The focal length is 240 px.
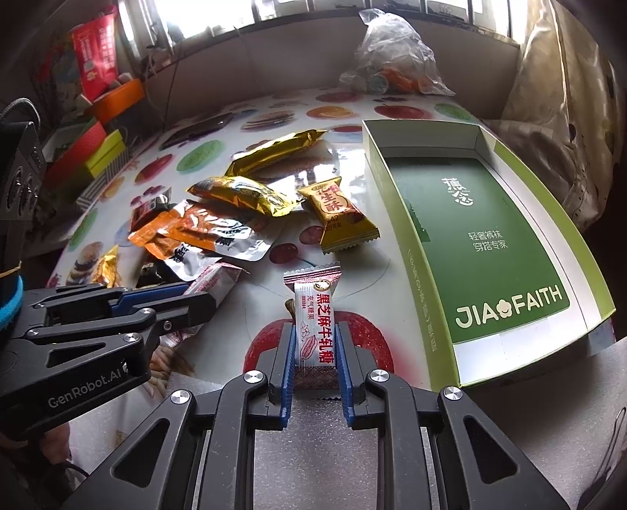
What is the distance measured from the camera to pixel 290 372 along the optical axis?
3.43 inches

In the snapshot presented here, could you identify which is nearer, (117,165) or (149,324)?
(149,324)

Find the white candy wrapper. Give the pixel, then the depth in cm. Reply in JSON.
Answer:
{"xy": [316, 330], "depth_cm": 11.4}

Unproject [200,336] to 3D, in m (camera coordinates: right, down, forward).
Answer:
(-0.074, 0.046, 0.143)

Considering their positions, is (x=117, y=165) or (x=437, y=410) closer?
(x=437, y=410)

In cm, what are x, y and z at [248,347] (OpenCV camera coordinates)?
(-3.8, 4.8, 13.5)

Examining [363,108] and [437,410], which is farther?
[363,108]

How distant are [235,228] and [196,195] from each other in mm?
84

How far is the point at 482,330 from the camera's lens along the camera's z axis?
11.1 centimetres

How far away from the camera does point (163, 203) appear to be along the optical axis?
23.0 centimetres

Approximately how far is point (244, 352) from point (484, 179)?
0.261 meters

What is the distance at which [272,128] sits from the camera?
0.325 metres

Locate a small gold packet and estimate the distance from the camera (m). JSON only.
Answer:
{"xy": [341, 214], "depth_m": 0.155}

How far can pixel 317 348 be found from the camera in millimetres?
109

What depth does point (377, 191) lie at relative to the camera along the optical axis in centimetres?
19.6

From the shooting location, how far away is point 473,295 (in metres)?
0.125

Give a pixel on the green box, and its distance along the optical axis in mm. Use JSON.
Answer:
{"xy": [486, 243], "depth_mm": 144}

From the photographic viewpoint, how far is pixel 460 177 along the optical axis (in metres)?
0.191

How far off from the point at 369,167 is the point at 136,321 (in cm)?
22.7

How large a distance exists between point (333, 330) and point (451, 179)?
0.183 m
